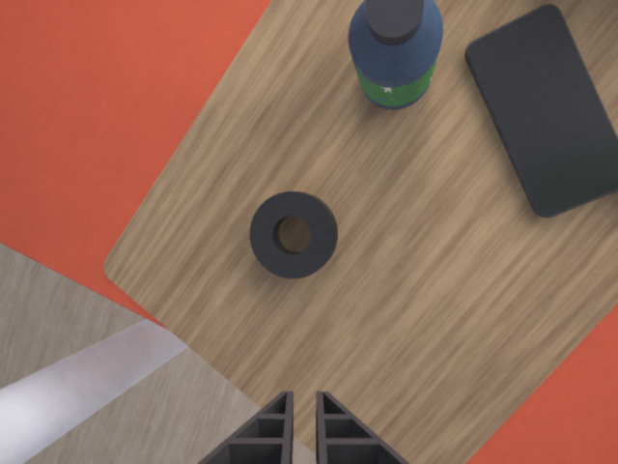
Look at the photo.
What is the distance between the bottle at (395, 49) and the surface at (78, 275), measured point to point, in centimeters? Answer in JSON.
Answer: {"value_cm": 35.3}
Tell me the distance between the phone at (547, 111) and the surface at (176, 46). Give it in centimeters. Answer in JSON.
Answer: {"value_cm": 30.7}
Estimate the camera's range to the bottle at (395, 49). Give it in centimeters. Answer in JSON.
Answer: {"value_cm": 24.1}
